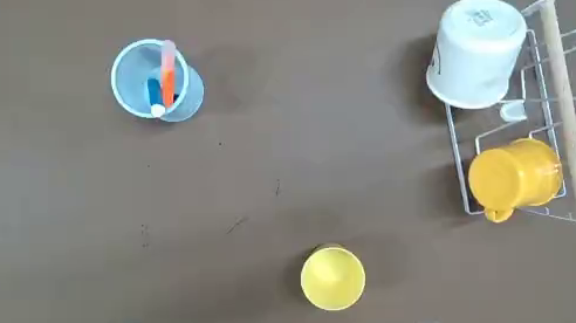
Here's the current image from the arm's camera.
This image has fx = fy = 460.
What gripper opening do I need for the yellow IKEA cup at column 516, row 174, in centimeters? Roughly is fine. 7 cm
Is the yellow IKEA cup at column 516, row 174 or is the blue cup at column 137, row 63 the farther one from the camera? the blue cup
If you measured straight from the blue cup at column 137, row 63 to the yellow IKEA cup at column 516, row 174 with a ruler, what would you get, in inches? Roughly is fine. 18 in
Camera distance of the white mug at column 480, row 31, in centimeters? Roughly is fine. 45 cm
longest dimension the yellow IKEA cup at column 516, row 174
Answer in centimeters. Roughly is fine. 10 cm
